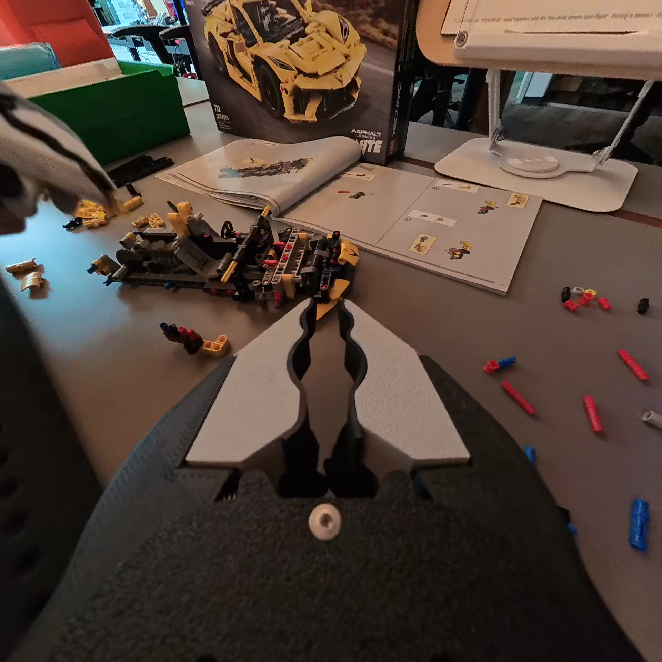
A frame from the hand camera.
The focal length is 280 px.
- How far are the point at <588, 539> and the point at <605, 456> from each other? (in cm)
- Estimated: 5 centimeters.
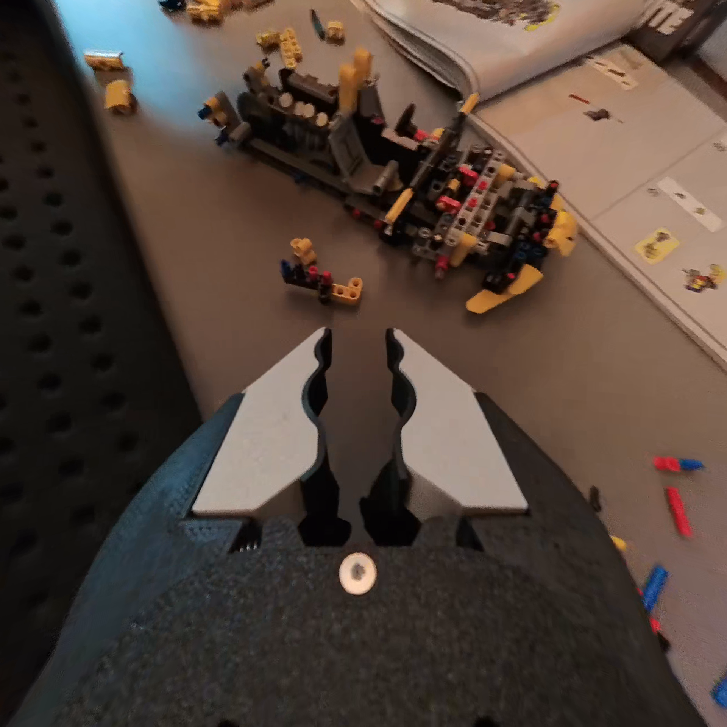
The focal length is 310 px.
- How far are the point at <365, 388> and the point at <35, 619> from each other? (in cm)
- Estimated: 17 centimeters.
